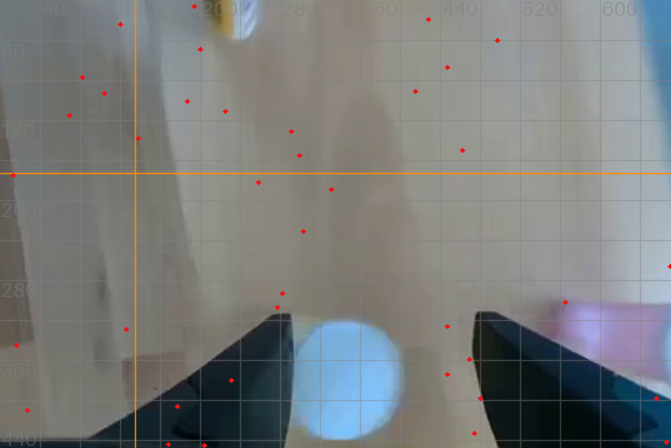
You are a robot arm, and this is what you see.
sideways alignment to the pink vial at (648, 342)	75 millimetres right
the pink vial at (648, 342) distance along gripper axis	28 millimetres
